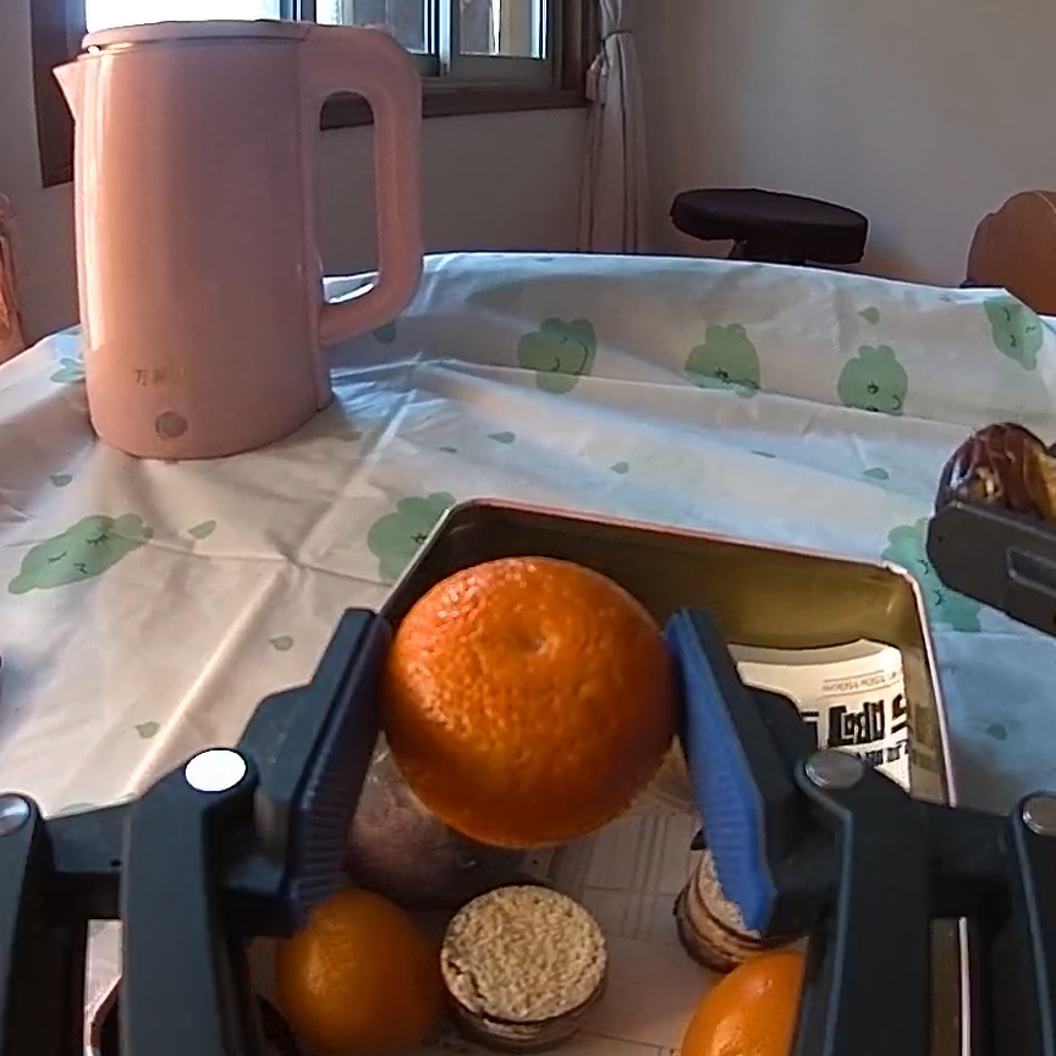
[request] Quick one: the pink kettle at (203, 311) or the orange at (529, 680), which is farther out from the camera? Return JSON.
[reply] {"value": "pink kettle"}
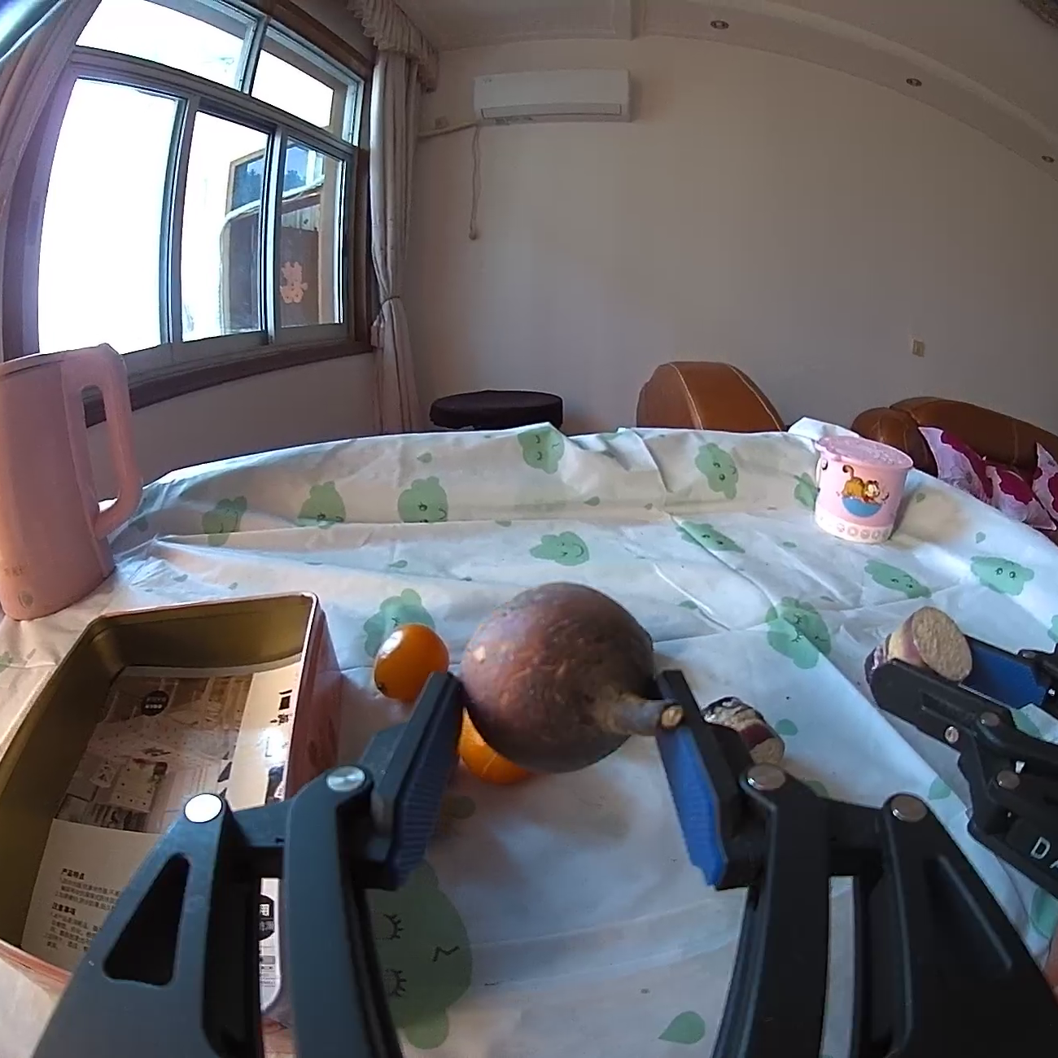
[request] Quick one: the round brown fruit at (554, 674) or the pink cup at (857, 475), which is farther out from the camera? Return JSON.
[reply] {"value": "pink cup"}
